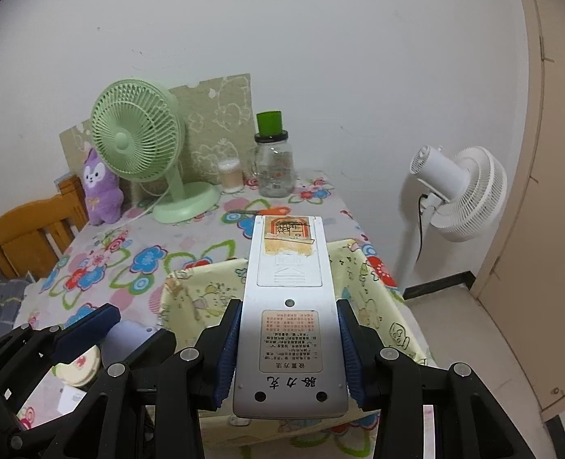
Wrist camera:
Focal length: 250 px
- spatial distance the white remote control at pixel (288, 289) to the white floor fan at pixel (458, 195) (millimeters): 635
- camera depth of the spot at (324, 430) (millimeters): 176
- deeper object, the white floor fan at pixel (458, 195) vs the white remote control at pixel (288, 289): white floor fan
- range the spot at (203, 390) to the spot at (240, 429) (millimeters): 85
